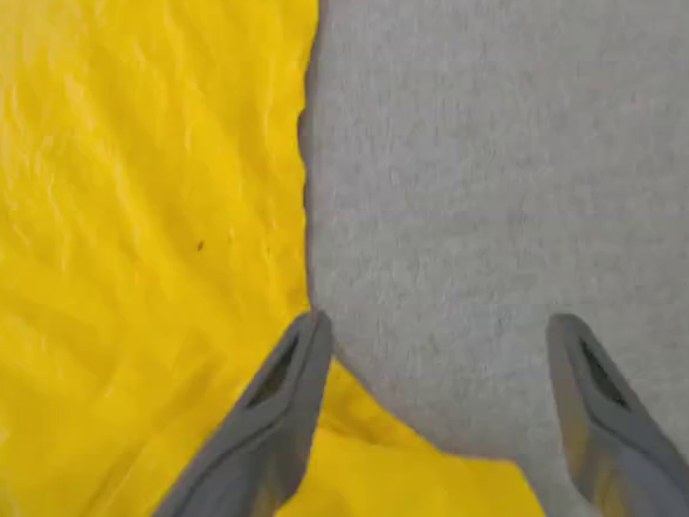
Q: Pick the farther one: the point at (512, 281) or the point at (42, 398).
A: The point at (42, 398)
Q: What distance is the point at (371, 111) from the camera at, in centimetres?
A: About 25.3cm
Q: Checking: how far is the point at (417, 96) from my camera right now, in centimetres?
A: About 24.8cm
